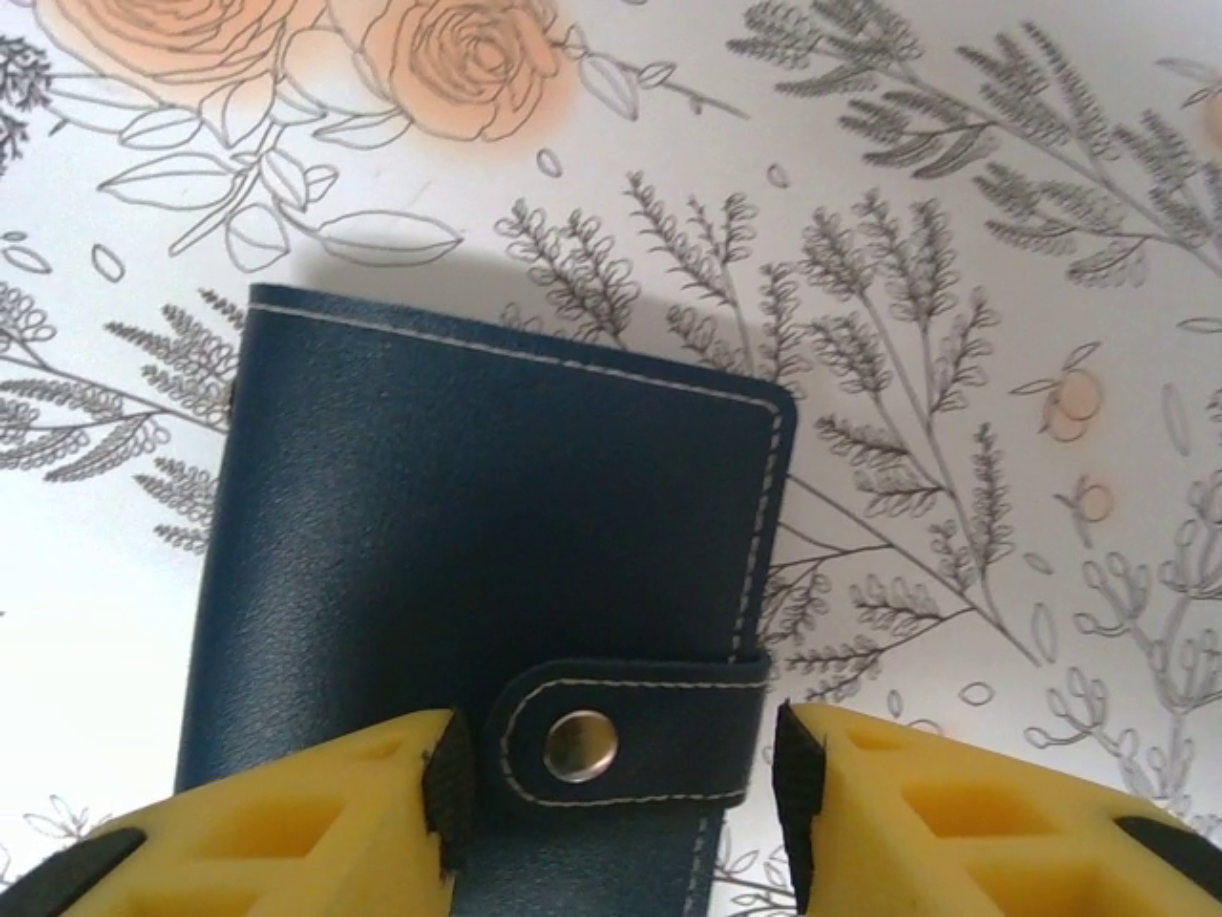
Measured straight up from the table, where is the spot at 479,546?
1.9 centimeters
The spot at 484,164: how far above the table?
0.0 centimeters
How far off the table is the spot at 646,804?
1.9 centimeters
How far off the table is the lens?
11.8 centimeters
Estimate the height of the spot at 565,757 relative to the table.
2.2 centimeters
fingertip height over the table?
2.9 centimeters
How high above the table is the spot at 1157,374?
0.0 centimeters
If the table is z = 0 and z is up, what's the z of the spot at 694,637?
1.7 centimeters
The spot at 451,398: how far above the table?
1.9 centimeters
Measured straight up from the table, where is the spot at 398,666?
1.9 centimeters
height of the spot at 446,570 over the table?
1.9 centimeters
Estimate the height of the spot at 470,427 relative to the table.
1.9 centimeters
